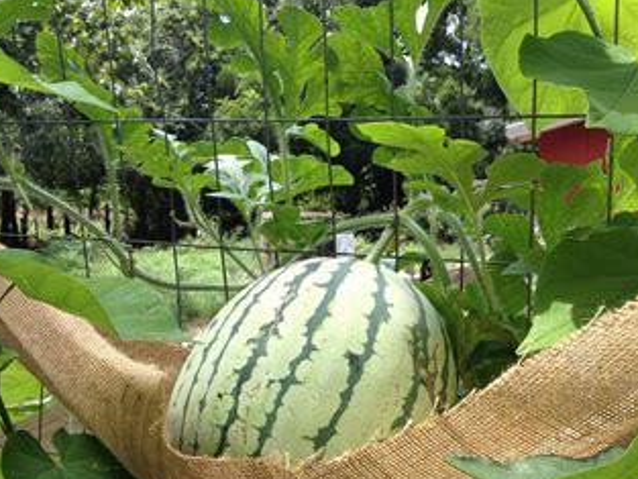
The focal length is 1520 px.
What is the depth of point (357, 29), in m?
1.34
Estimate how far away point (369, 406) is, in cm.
104.7
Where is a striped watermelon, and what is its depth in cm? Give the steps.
Location: (312, 365)
Edges: (170, 410), (441, 323)
Apparent size = √((441 − 170)² + (410 − 323)²) = 285 px
Real size ≈ 20.1 cm
Depth = focal length × real size ÷ apparent size = 1520 × 20.1 ÷ 285 = 107.2 cm
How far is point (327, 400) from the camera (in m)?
1.05
